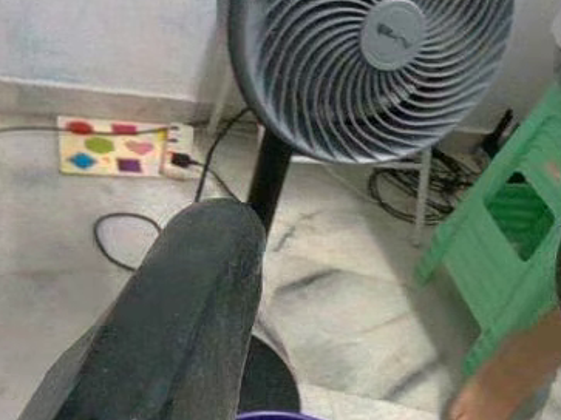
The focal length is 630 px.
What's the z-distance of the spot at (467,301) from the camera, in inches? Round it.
46 in

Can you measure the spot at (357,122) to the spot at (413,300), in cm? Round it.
77 cm

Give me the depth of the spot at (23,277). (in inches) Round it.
42 in

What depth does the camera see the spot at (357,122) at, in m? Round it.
0.56 m

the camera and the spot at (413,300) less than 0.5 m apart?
no

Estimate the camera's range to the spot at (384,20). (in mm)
508 mm

